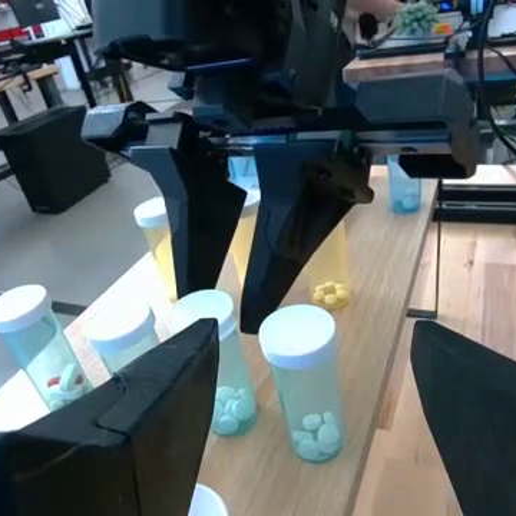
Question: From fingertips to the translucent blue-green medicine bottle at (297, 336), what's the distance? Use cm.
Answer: About 4.6 centimetres.

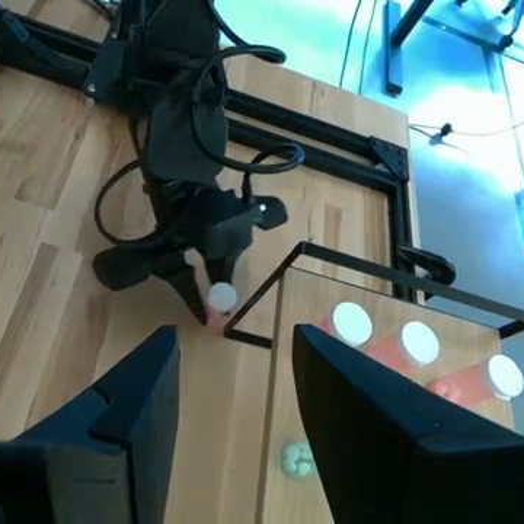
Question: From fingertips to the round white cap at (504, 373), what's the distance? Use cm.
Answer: About 27.3 centimetres.

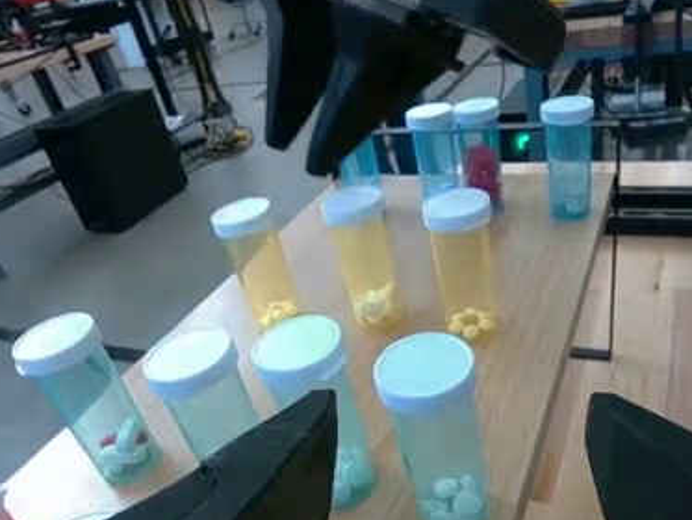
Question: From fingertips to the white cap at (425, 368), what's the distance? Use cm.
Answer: About 4.5 centimetres.

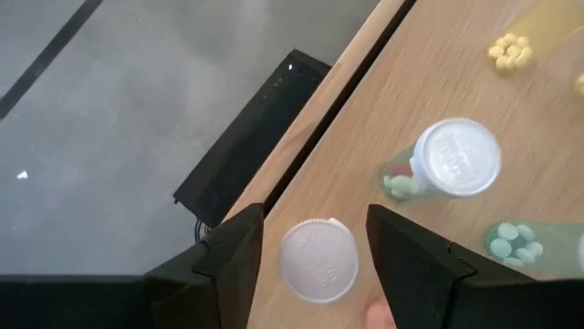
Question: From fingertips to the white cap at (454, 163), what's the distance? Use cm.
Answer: About 4.9 centimetres.

